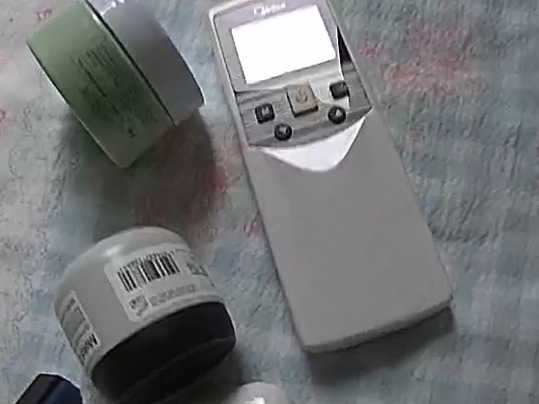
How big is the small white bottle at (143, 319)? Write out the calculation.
Physical span: about 5.7 cm
Opposite edges: (93, 245), (188, 387)
Span in pixels = sqrt((188 - 93)^2 + (387 - 245)^2) = 171 px
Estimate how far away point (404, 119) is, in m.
0.23
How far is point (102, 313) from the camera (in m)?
0.18
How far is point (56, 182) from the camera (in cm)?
23.3
